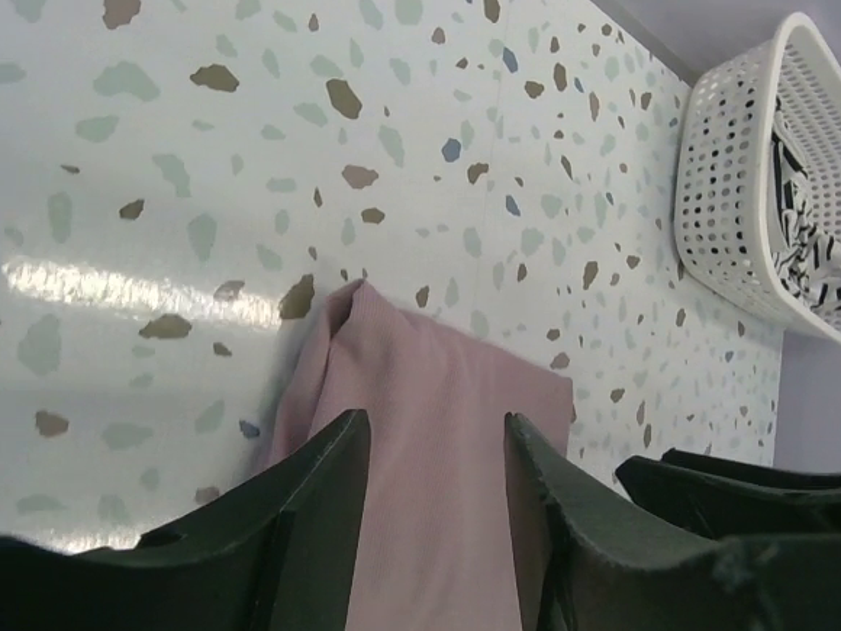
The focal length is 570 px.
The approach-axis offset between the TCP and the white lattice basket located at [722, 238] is 26.9 centimetres.
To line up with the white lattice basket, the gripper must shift right.
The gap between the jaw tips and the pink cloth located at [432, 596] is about 21.9 centimetres.
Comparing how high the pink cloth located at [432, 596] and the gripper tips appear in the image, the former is lower.
